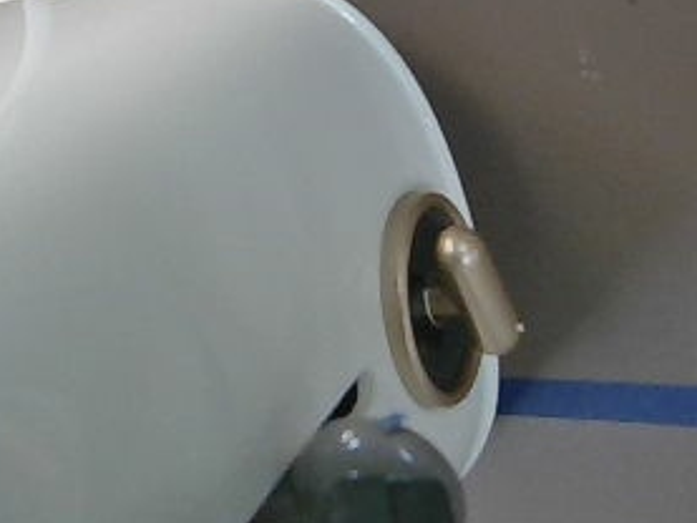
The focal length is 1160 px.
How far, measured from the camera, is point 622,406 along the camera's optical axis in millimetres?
263

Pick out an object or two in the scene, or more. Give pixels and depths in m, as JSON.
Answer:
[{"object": "grey lever knob", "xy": [461, 282], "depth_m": 0.208}]

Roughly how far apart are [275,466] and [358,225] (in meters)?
0.047

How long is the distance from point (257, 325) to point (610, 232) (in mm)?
100

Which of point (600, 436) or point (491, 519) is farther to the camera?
point (491, 519)

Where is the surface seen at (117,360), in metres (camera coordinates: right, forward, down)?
(-0.030, 0.152, 0.013)

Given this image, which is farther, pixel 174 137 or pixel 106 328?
pixel 174 137

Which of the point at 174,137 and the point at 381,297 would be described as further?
the point at 381,297

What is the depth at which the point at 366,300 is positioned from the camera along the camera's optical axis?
0.645 ft

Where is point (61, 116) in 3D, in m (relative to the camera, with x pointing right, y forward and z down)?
(-0.042, 0.169, -0.021)

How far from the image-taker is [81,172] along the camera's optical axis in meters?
0.162

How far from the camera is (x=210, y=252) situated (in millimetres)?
169

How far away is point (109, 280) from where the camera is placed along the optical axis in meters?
0.155

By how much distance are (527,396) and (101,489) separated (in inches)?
5.68

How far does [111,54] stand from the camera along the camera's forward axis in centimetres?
18.8

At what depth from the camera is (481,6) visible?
0.763ft

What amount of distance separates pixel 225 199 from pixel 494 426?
0.410 ft

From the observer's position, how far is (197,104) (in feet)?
0.600
